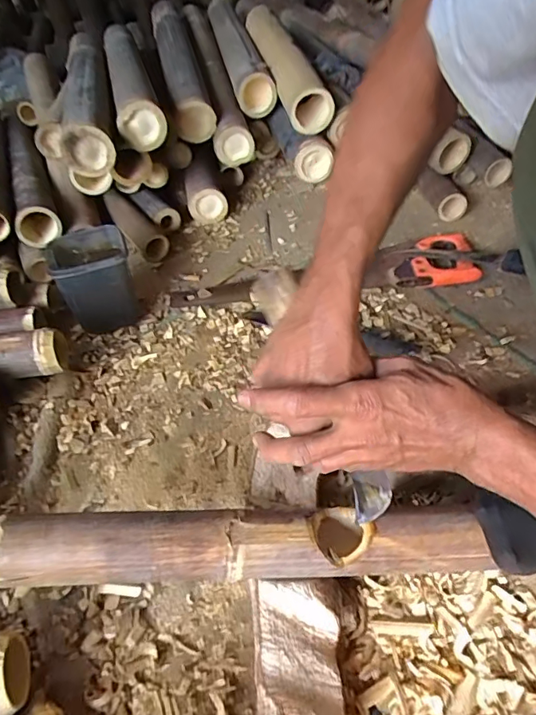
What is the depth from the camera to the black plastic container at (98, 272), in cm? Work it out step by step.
Edges: (80, 229), (106, 333)
Actual size across the view ≈ 16.6 cm
Apparent size = √((106 - 80)² + (333 - 229)²) = 107 px
Focal length ≈ 490 px
Distance from the camera = focal length · actual size / apparent size = 490 · 16.6 / 107 = 76.0 cm
